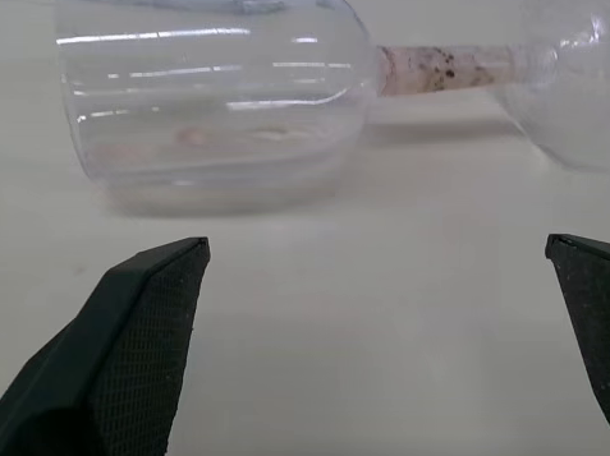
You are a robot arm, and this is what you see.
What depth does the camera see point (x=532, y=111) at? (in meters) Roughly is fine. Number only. 0.23
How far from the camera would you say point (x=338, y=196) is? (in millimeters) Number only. 190
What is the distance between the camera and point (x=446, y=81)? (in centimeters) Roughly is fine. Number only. 20
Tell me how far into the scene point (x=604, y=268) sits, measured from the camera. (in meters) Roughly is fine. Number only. 0.08
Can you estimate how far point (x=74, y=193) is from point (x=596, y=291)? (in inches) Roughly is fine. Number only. 6
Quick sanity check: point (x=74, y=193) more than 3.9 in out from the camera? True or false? True.
